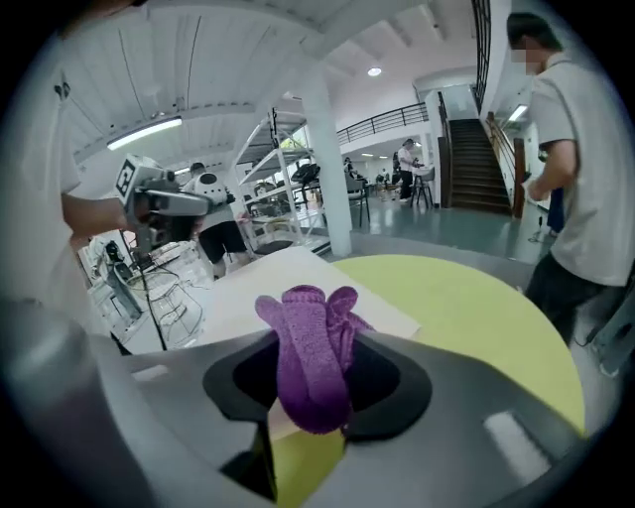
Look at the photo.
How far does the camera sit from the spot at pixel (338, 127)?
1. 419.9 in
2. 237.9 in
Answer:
2. 237.9 in
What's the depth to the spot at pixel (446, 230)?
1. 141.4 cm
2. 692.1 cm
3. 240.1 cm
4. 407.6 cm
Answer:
1. 141.4 cm
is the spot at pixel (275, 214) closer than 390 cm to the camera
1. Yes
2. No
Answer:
1. Yes
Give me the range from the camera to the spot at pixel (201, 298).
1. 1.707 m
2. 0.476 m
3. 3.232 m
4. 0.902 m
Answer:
1. 1.707 m
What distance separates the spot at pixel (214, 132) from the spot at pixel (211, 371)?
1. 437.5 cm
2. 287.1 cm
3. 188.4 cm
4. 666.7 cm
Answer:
1. 437.5 cm
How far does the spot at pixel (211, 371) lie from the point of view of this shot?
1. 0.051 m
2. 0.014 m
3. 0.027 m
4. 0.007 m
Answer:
1. 0.051 m
